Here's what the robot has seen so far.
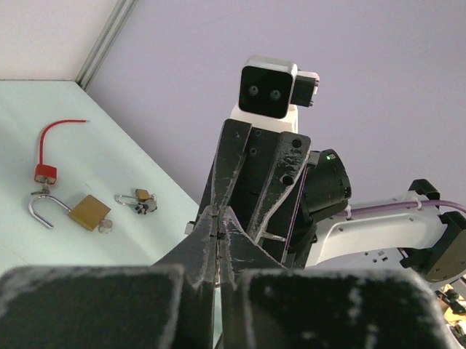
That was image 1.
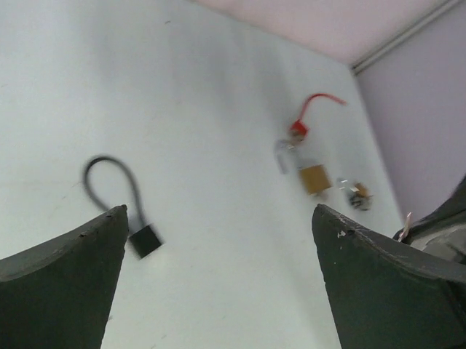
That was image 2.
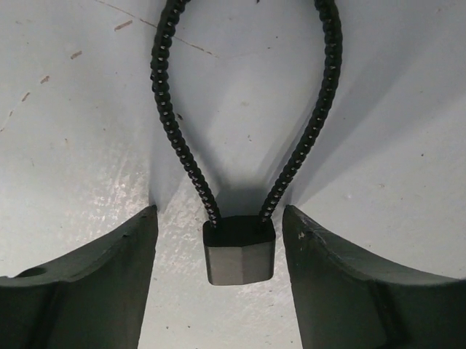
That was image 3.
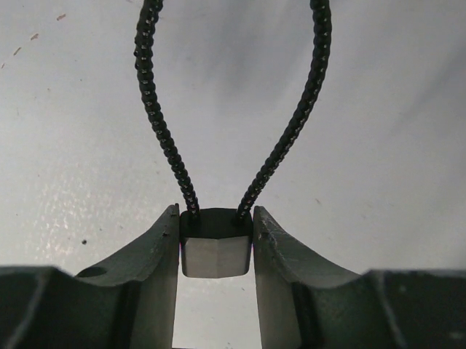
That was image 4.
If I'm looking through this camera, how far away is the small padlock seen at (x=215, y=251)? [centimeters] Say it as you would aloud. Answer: fourteen centimetres
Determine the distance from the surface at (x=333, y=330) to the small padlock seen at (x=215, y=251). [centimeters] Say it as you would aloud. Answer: nine centimetres
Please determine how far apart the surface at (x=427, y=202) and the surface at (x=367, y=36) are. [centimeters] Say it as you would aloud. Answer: seventeen centimetres
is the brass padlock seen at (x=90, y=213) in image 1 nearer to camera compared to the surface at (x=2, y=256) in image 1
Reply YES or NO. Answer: NO
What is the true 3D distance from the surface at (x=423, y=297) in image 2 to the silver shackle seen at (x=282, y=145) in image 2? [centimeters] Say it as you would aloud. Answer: fifty-five centimetres
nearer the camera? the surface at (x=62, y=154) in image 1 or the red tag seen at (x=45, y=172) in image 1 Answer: the red tag seen at (x=45, y=172) in image 1
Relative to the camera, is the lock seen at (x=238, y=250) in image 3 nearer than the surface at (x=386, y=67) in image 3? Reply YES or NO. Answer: NO
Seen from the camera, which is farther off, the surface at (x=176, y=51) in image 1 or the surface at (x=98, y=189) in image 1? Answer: the surface at (x=176, y=51) in image 1
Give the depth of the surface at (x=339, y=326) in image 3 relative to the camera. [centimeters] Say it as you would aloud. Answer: eight centimetres
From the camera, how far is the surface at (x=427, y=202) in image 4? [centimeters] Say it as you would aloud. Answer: twenty-seven centimetres
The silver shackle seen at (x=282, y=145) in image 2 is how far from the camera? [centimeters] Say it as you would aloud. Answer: sixty-one centimetres
